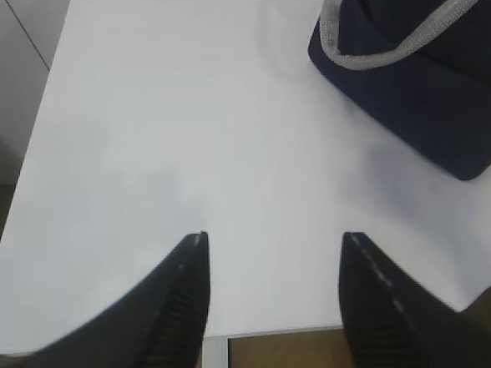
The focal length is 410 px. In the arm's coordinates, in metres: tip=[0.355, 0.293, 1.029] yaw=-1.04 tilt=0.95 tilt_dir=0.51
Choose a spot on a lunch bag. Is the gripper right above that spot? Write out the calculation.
Lunch bag: at (435, 85)
Spot straight below the gripper: (261, 362)
Gap right in the picture ≈ 0.140 m
Gap up in the picture ≈ 0.196 m
Picture right, in the arm's axes = (cos(yaw), sin(yaw)) = (cos(-1.04), sin(-1.04)) = (0.506, -0.862)
Picture up, in the arm's axes = (-sin(yaw), cos(yaw)) = (0.862, 0.506)
Move = gap right · picture right + gap up · picture up = 0.140 · (0.506, -0.862) + 0.196 · (0.862, 0.506) = (0.240, -0.022) m
Target = tip + move = (0.355, 0.293) + (0.240, -0.022) = (0.595, 0.271) m
Distance to move = √(0.240² + (-0.022)²) = 0.241 m
Lined up (within 0.02 m)? 0.241 ≥ 0.02, so no
